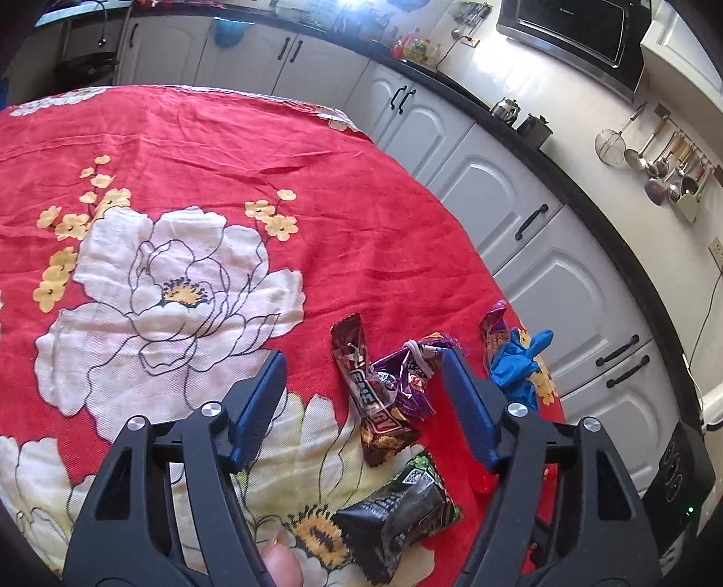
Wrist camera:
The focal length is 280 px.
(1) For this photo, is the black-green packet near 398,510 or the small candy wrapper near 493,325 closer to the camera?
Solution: black-green packet
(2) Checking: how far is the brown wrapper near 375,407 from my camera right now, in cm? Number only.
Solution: 13.3
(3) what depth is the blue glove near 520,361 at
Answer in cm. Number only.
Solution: 18.9
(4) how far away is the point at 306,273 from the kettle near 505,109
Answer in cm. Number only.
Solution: 117.2
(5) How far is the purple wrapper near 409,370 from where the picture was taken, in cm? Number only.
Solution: 16.3
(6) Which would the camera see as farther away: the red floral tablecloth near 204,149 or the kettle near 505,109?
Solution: kettle
